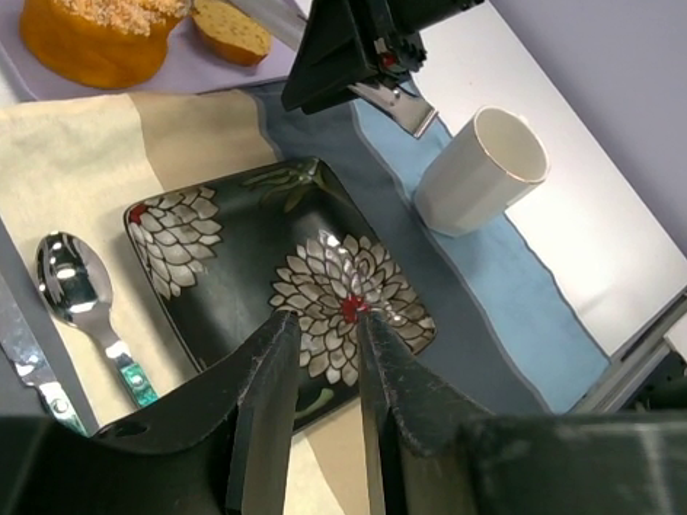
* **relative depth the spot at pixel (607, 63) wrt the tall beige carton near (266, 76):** not in frame
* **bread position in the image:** (232, 29)
